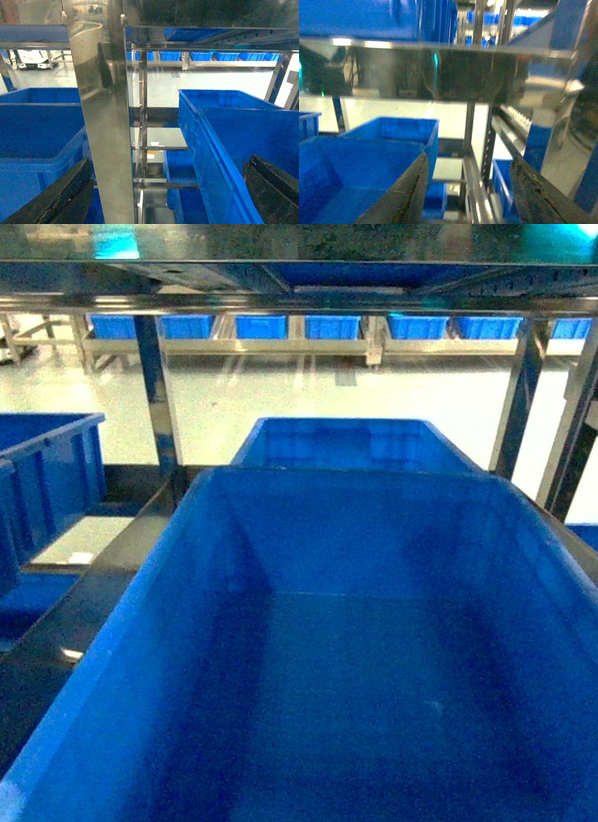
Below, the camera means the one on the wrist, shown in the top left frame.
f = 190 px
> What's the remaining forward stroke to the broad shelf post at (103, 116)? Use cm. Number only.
5.3
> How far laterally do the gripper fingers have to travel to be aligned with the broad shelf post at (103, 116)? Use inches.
1.9 left
